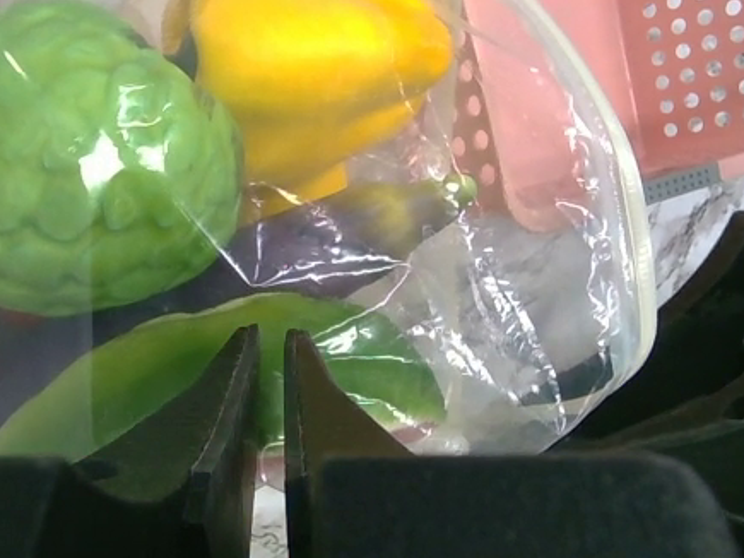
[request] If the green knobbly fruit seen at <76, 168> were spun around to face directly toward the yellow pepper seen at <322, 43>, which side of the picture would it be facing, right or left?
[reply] right
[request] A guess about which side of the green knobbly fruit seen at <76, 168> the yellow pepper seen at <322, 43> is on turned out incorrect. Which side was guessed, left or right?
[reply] left
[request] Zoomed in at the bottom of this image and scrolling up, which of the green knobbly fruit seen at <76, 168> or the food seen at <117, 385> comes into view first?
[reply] the food
